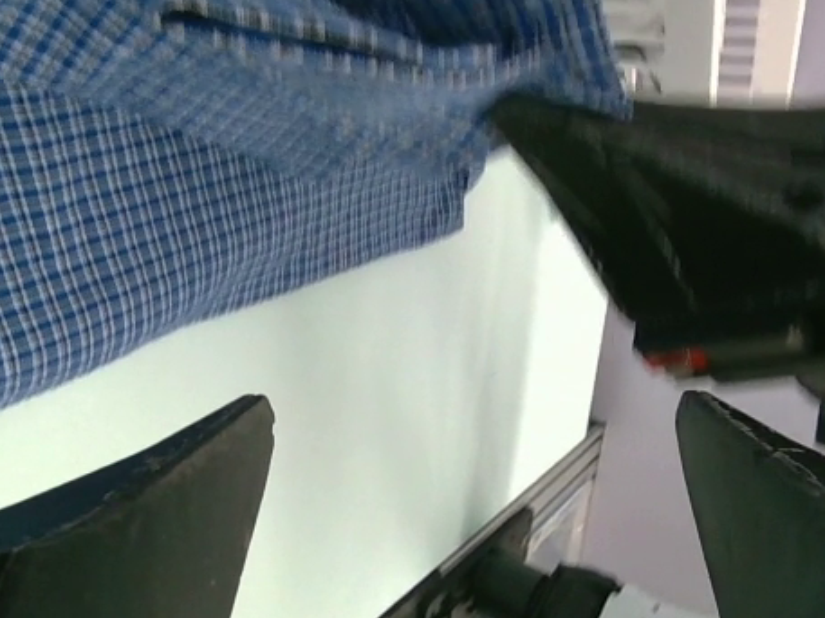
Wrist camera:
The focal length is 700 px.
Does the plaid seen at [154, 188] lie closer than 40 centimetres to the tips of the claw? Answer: Yes
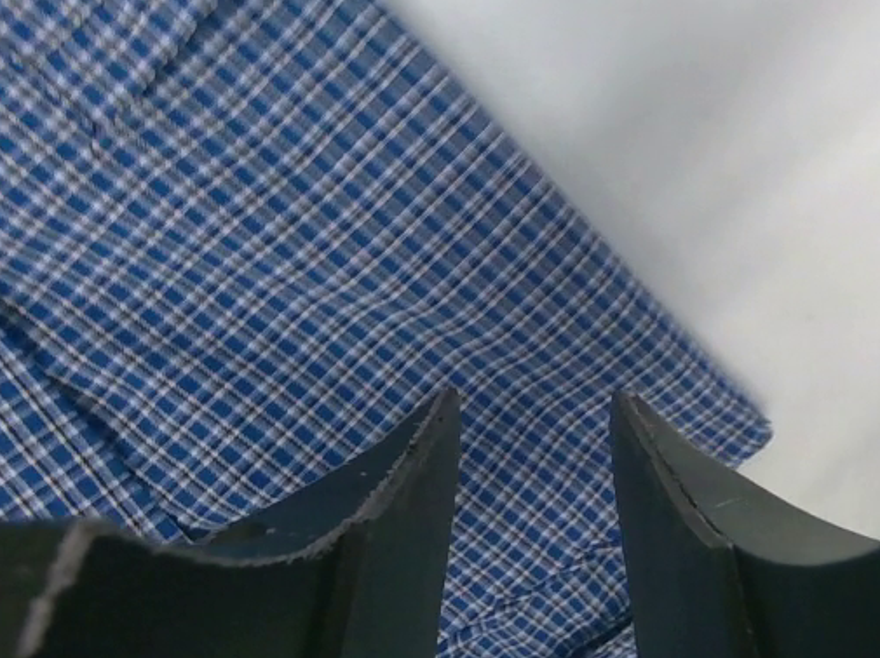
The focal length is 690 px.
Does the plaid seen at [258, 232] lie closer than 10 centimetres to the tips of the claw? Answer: Yes
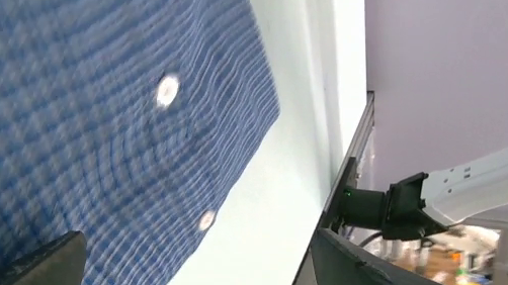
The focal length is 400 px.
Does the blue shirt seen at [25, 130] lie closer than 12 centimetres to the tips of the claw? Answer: Yes
